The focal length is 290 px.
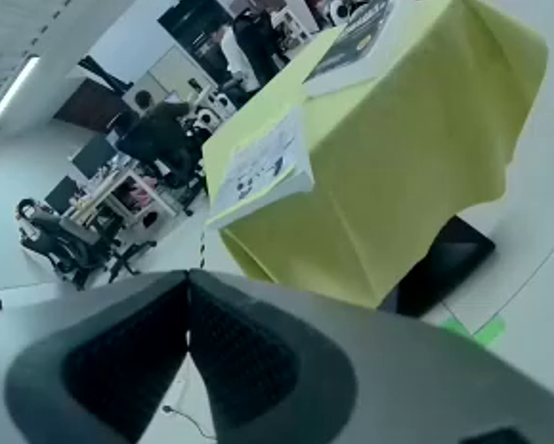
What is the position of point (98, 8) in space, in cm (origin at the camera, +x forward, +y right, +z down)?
(286.6, -249.0, -304.7)

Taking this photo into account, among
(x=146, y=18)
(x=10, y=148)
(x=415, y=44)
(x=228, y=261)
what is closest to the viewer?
(x=415, y=44)

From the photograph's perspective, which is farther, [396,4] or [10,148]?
[10,148]

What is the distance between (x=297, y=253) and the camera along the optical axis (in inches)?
20.81

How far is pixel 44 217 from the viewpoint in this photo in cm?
203.4

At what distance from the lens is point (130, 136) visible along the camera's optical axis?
213.5cm

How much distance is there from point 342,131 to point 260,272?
10.85 inches

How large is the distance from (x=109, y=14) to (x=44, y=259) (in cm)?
375.8

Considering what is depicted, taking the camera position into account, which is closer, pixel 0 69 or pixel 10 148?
pixel 0 69

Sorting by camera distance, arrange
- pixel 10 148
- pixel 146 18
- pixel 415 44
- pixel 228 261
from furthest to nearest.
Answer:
pixel 146 18
pixel 10 148
pixel 228 261
pixel 415 44

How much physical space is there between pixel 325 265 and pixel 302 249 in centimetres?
6.4

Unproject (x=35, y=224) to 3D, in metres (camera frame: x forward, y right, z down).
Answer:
(2.001, -2.057, 0.156)

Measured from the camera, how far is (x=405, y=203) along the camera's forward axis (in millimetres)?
576

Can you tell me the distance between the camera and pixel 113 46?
18.824 ft

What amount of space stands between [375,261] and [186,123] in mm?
2487

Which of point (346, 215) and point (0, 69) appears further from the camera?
point (0, 69)

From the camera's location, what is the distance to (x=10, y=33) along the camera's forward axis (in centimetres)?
189.0

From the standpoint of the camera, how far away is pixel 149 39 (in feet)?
20.123

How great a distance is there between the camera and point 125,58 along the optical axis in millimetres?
5997

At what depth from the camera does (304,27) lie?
4223mm

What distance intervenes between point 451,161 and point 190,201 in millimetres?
2603

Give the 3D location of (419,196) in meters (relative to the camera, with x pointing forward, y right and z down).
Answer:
(0.585, 0.282, -0.040)

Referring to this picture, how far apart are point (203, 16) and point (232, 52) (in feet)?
20.926
